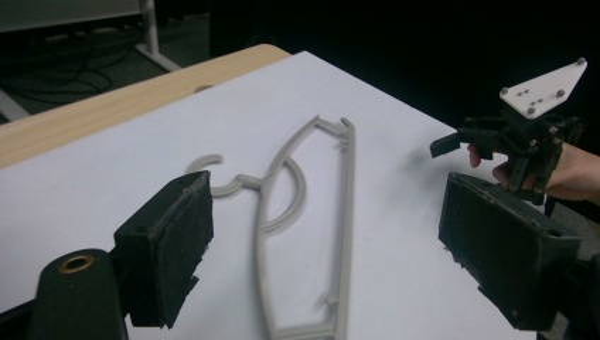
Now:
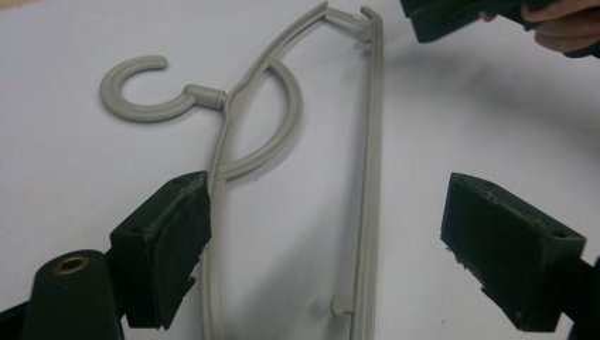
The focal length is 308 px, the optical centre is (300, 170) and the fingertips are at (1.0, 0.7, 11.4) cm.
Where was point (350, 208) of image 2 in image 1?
[335, 249]
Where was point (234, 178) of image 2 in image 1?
[268, 231]
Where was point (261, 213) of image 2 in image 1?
[284, 252]
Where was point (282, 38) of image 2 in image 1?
[292, 141]
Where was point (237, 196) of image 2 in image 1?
[271, 242]
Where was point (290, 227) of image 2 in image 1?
[302, 259]
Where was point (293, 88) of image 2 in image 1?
[300, 175]
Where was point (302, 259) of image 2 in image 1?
[309, 276]
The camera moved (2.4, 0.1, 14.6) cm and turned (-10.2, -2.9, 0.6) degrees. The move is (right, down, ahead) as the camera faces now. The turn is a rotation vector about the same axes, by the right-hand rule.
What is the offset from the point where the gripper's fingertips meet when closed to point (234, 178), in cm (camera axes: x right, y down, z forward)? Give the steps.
Match in image 1: (268, 231)
Lens distortion: small
Corrected for the turn = (268, 231) rotated by (10.2, 2.9, -0.6) degrees = (285, 175)
Shift in x = 285 − 234 = 51 px
Pixels from centre = 285 − 300 = -15 px
Depth = (focal length × move right − pixels from centre × move ahead) ÷ shift = (308 × 2.4 − (-15) × 14.6) ÷ 51 = (739.2 − (-219)) ÷ 51 = 958.2 ÷ 51 = 18.8 cm
Right of the camera = (x − centre x) × depth ÷ focal length = (234 − 300) × 18.8 ÷ 308 = -4.0 cm
Down from the camera = (y − centre y) × depth ÷ focal length = (178 − 170) × 18.8 ÷ 308 = 0.5 cm
Offset = (right, down, depth) − fingertips = (-4.0, 0.5, 18.8) − (1.0, 0.7, 11.4) = (-5.0, -0.2, 7.4) cm
Is that point where the fingertips would close? no
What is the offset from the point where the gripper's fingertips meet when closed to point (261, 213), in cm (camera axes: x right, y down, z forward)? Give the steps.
Match in image 1: (284, 252)
Lens distortion: small
Corrected for the turn = (284, 252) rotated by (10.2, 2.9, -0.6) degrees = (300, 195)
Shift in x = 300 − 261 = 39 px
Pixels from centre = 300 − 300 = 0 px
Depth = (focal length × move right − pixels from centre × move ahead) ÷ shift = (308 × 2.4 − 0 × 14.6) ÷ 39 = (739.2 − 0) ÷ 39 = 739.2 ÷ 39 = 19.0 cm
Right of the camera = (x − centre x) × depth ÷ focal length = (261 − 300) × 19.0 ÷ 308 = -2.4 cm
Down from the camera = (y − centre y) × depth ÷ focal length = (213 − 170) × 19.0 ÷ 308 = 2.7 cm
Offset = (right, down, depth) − fingertips = (-2.4, 2.7, 19.0) − (1.0, 0.7, 11.4) = (-3.4, 2.0, 7.6) cm
Is that point where the fingertips would close? no
